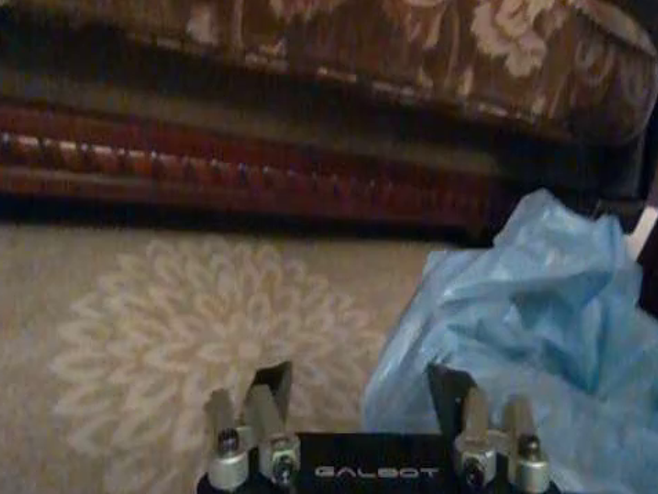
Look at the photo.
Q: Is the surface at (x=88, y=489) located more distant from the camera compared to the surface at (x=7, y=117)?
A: No
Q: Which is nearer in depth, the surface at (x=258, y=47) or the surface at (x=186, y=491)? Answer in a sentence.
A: The surface at (x=186, y=491) is closer to the camera.
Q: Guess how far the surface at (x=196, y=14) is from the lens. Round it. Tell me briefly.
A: Roughly 48 cm from the viewpoint.
